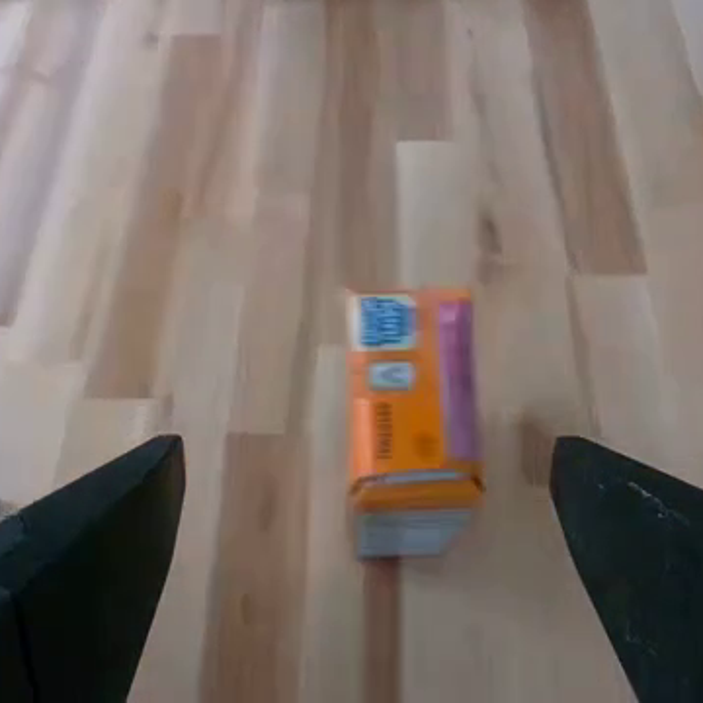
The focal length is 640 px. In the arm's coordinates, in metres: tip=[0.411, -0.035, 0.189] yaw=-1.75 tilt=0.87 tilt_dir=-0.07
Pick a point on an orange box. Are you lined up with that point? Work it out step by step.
Orange box: pixel (416, 481)
Where the gripper would land if it went straight down: (399, 616)
Gap right in the image ≈ 0.008 m
Gap up in the image ≈ 0.022 m
Image right, in the arm's axes = (cos(yaw), sin(yaw)) = (cos(-1.75), sin(-1.75)) = (-0.178, -0.984)
Image up, in the arm's axes = (-sin(yaw), cos(yaw)) = (0.984, -0.178)
Move = gap right · image right + gap up · image up = 0.008 · (-0.178, -0.984) + 0.022 · (0.984, -0.178) = (0.020, -0.012) m
Target = tip + move = (0.411, -0.035) + (0.020, -0.012) = (0.431, -0.047) m
Distance to move = √(0.020² + (-0.012)²) = 0.023 m
Lined up (within 0.02 m)? 0.023 ≥ 0.02, so no
